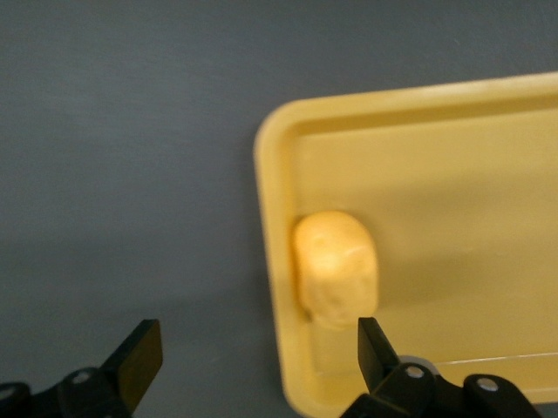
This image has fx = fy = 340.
Q: With respect to the gripper, is the potato @ [336, 269] located on the left or on the right? Answer in a sentence.
A: The lateral correction needed for the potato @ [336, 269] is to the right.
Q: What's the approach distance from the fingertips to the tray @ [453, 156]? Answer in a sentence.
A: The axial distance from the jaws to the tray @ [453, 156] is 10.7 cm.
Q: in the cam frame, jaws up or down toward the potato @ [336, 269]
Answer in a sentence.
A: In the camera picture, the jaws need to travel toward the potato @ [336, 269] by going up.
Q: Question for the scene: gripper goes 3 cm ahead in its facing direction — is the potato @ [336, 269] still beyond it?
A: Yes
